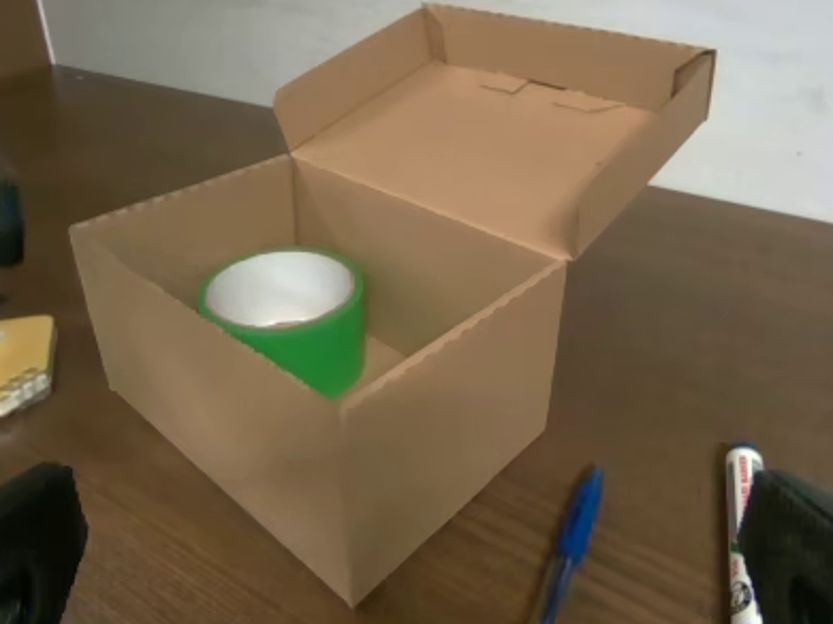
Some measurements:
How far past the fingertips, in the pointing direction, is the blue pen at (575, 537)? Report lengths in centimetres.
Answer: Approximately 14.0 cm.
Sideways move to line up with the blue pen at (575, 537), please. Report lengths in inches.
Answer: Right 2.6 in.
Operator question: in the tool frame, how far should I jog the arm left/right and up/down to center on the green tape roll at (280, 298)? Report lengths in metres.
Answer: Left 0.076 m, down 0.118 m.
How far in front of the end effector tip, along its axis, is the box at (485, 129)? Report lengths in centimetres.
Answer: Approximately 32.3 cm.
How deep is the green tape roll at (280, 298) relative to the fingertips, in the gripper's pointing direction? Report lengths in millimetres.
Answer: Approximately 268 mm.
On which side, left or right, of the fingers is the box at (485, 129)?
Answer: Right.
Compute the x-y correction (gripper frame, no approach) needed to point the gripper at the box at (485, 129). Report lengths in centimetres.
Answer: Right 3.9 cm, down 3.6 cm.
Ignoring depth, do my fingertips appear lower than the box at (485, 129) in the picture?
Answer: Yes.
